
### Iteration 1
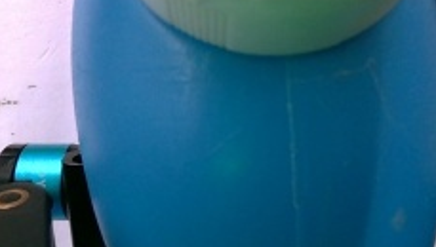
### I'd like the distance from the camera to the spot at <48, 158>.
It's roughly 0.091 meters from the lens.

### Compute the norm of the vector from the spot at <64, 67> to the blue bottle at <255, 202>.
I get 0.198 meters.


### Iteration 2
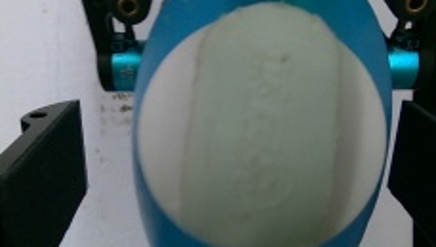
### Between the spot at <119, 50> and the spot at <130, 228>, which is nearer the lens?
The spot at <119, 50>, I think.

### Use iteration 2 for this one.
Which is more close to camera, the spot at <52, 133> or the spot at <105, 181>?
The spot at <52, 133> is closest.

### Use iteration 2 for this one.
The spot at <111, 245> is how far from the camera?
0.357 meters, roughly.

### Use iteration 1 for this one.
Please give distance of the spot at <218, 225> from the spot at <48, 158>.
approx 0.046 meters

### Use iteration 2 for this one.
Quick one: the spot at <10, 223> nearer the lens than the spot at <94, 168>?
Yes

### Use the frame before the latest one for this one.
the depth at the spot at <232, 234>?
0.068 meters or so.

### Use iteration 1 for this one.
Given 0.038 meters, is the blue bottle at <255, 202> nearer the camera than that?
No

